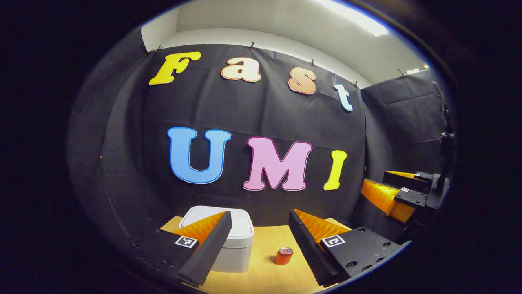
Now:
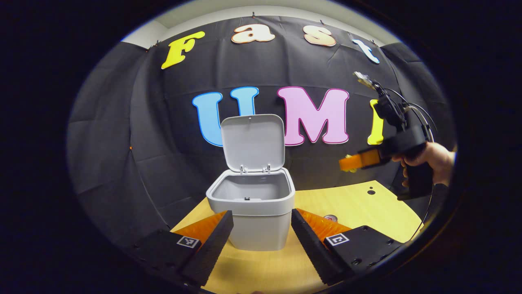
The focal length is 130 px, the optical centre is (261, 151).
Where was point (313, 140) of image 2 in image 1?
[273, 187]
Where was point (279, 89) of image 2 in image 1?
[250, 138]
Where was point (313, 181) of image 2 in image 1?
[270, 221]
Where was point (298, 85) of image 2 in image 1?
[268, 136]
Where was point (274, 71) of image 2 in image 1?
[249, 118]
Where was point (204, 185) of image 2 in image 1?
[167, 212]
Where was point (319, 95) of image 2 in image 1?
[285, 147]
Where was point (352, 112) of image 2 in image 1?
[312, 163]
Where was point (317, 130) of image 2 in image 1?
[277, 179]
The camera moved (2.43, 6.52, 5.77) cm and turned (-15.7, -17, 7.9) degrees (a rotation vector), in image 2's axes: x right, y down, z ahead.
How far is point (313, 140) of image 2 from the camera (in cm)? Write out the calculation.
Same point in image 1: (273, 187)
Lens distortion: too large to triangulate
Depth ≈ 58.9 cm
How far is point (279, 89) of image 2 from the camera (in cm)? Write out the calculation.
Same point in image 1: (250, 138)
Lens distortion: too large to triangulate
Depth ≈ 51.8 cm
